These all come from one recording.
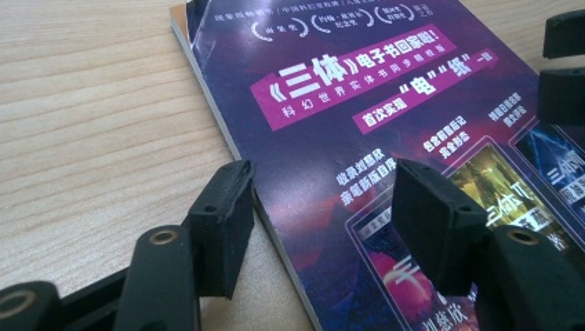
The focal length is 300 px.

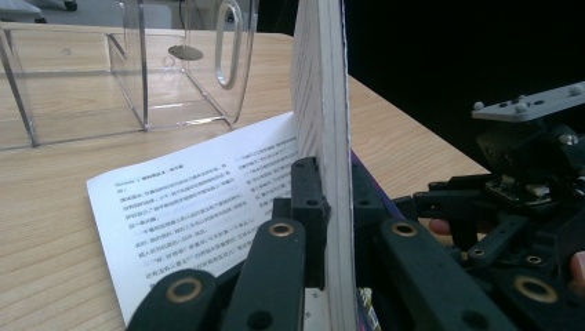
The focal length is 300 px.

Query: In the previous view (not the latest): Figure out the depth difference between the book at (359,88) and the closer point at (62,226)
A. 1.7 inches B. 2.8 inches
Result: A.
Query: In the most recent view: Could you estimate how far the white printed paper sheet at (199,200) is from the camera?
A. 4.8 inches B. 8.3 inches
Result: B.
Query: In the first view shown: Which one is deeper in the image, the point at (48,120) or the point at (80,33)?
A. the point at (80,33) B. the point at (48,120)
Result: A.
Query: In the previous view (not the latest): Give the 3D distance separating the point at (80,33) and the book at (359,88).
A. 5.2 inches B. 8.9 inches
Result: A.
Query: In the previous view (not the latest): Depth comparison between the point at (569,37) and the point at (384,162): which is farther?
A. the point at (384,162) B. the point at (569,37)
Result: B.
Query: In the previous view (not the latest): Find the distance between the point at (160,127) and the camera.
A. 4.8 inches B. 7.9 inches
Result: A.
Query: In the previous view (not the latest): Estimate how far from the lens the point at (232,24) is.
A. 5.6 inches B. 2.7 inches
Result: A.
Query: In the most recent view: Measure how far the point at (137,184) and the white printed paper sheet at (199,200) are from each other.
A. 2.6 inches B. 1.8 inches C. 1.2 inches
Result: B.
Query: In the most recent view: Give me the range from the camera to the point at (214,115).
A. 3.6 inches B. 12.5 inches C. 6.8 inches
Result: B.
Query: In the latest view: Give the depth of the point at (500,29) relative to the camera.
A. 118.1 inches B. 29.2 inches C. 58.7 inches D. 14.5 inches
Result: B.
